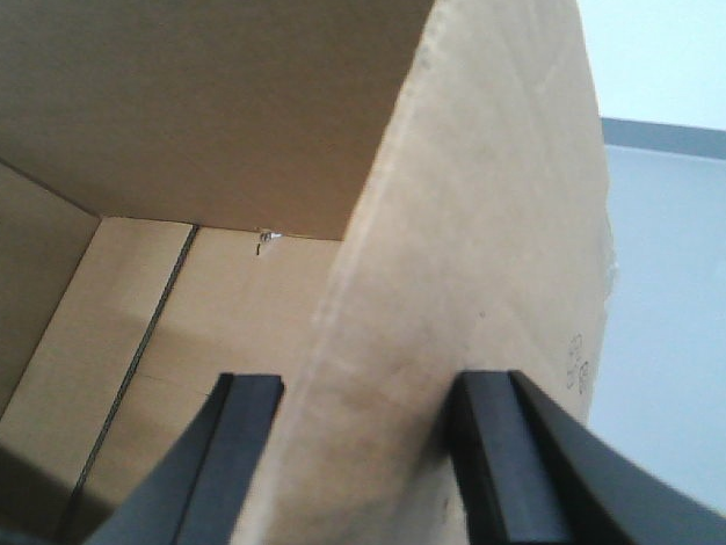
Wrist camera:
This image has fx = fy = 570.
Question: Can you tell how far the spot at pixel 60,517 is from the camera (cm)? Digits only.
Answer: 35.8

Question: What's the range from the camera to the spot at pixel 472,492 (cm)? Digits only.
Answer: 8.7

Question: Distance of the spot at pixel 19,282 from the lens (cm)? Digits only.
Answer: 40.1

Question: Does the spot at pixel 306,401 appear closer to the camera than the spot at pixel 456,176 in this picture?
Answer: yes

Question: From where this photo was taken, how far away is the spot at pixel 195,174 (cm)? Digits only.
Answer: 32.9

Question: Let me know the depth of the spot at pixel 88,123. In cm, please. Digits only.
Answer: 30.8

